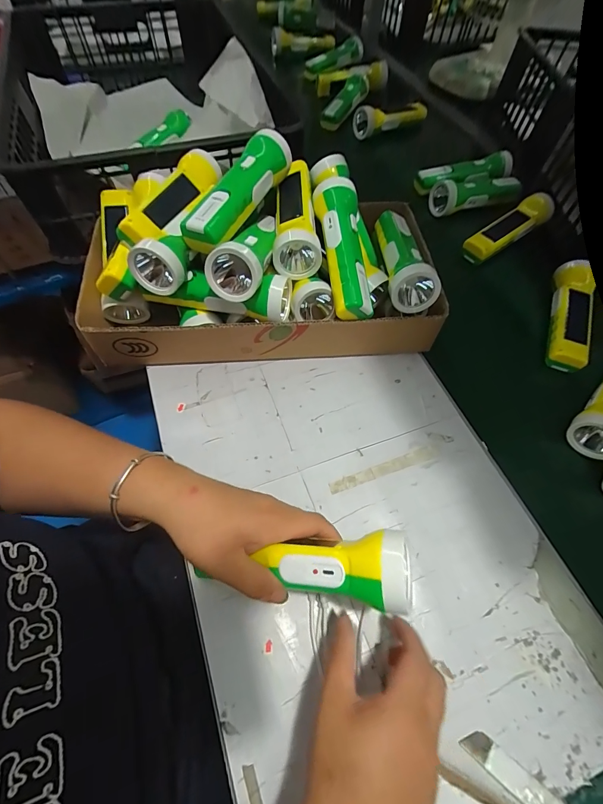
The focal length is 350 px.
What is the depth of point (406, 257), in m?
0.400
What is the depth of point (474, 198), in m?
0.567
